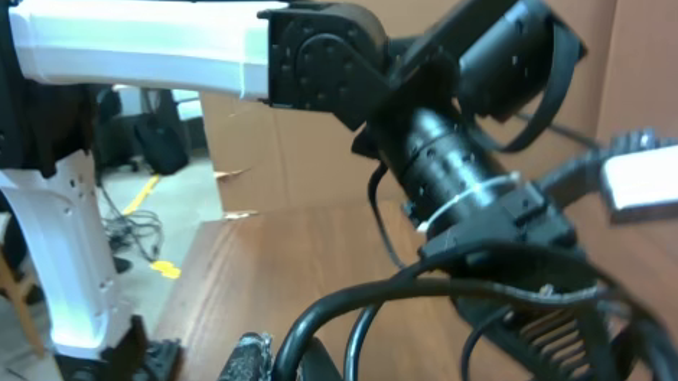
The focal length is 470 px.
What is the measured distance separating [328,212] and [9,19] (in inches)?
29.98

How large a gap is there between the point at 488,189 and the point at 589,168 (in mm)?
47

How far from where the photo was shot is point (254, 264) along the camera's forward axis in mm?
845

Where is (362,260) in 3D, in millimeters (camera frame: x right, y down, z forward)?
(39, 122, 826)

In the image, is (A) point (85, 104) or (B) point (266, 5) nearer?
(B) point (266, 5)

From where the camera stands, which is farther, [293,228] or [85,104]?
[293,228]

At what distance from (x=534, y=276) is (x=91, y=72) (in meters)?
0.29

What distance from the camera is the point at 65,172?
35.9 cm

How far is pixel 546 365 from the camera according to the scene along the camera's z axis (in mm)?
229

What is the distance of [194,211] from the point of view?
10.667 feet

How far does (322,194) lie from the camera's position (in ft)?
3.40

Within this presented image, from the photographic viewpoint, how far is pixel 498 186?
254 millimetres

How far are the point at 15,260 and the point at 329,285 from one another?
1.98 m

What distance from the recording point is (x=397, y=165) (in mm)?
290

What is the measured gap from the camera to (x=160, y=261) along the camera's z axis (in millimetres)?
2661

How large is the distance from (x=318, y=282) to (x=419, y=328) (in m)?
0.19

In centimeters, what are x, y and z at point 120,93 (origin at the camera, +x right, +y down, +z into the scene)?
(-175.1, -78.0, 359.4)

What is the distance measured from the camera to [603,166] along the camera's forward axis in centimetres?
23.3

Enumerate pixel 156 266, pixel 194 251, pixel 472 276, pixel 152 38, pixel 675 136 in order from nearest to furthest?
pixel 472 276, pixel 152 38, pixel 675 136, pixel 194 251, pixel 156 266

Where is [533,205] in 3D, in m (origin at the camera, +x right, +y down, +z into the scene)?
(0.086, 0.007, 0.218)

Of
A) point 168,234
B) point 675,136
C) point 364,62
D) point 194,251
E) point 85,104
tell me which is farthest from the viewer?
point 168,234

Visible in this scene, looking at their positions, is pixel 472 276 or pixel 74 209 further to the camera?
pixel 74 209

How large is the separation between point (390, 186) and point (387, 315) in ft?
1.28
